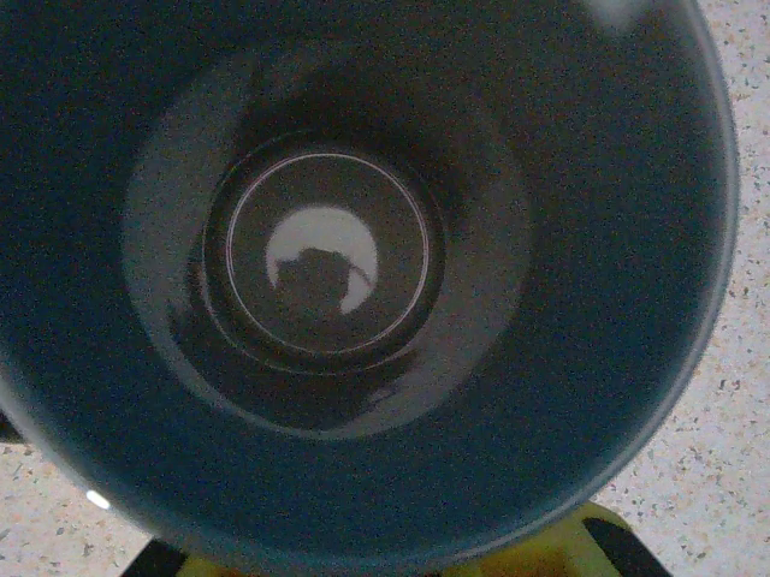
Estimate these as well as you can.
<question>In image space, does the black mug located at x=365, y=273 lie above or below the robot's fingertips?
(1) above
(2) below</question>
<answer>1</answer>
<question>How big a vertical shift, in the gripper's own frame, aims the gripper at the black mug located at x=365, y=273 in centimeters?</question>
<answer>up 1.2 cm</answer>
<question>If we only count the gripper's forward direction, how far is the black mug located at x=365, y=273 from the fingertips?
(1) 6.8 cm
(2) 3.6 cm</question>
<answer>1</answer>
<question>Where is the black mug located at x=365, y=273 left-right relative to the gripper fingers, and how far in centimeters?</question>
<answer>left 0.9 cm</answer>
